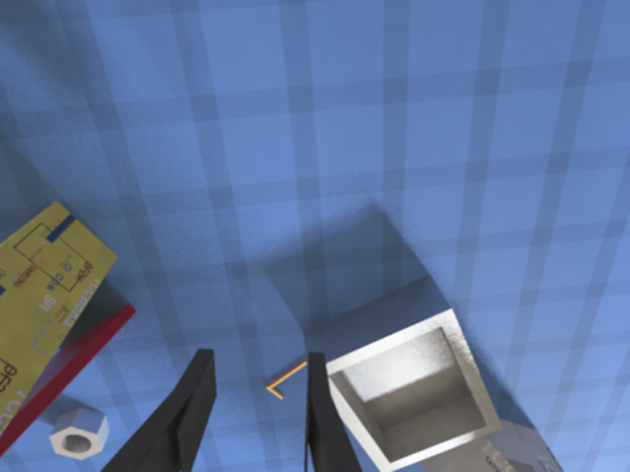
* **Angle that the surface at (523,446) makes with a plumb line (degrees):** 0
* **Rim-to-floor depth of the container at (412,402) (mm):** 22
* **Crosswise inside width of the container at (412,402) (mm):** 61
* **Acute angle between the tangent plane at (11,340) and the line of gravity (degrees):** 0
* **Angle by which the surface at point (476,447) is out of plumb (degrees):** 32
